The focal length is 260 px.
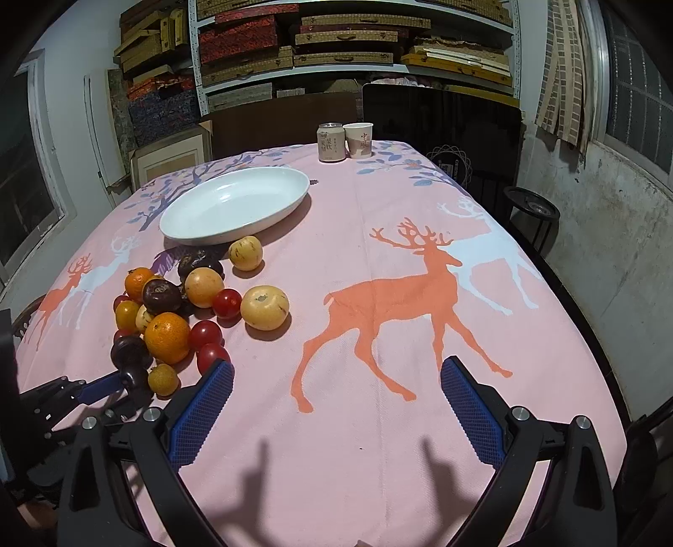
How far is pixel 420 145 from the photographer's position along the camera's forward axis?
120.8 cm

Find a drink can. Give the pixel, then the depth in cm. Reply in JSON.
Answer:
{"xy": [331, 142], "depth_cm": 52.2}

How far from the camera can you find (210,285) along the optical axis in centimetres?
23.2

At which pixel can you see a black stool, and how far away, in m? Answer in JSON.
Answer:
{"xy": [532, 208], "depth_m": 1.022}

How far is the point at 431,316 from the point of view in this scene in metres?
0.225

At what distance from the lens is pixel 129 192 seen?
4.111 ft

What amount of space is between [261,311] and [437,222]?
0.263 metres

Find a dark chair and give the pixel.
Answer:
(646, 449)

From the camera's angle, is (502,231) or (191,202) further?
(191,202)

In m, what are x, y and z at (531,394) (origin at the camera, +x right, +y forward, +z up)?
(0.156, 0.152, -0.087)

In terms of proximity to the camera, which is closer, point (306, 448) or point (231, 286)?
point (306, 448)

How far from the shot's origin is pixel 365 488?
126mm

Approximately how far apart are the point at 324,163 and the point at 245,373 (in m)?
0.512

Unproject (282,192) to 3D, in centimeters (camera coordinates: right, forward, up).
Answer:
(-9.8, 42.3, 16.4)

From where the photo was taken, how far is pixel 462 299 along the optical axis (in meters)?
0.236

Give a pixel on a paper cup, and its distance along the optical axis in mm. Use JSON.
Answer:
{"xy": [359, 140], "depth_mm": 531}

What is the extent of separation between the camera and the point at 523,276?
242 millimetres

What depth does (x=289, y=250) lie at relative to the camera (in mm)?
312

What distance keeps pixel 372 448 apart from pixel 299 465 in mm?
50

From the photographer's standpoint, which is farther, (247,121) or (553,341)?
(247,121)

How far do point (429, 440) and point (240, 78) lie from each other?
1632mm
